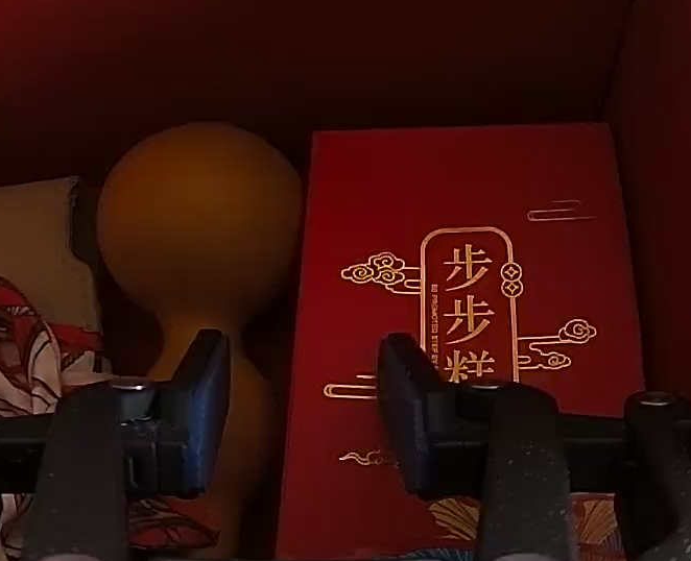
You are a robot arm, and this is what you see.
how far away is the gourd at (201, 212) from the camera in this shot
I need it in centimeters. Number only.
19.0

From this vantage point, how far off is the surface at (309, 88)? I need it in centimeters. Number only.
19.9

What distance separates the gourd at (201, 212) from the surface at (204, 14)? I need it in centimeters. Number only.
4.9

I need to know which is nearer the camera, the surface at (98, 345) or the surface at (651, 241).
surface at (651, 241)

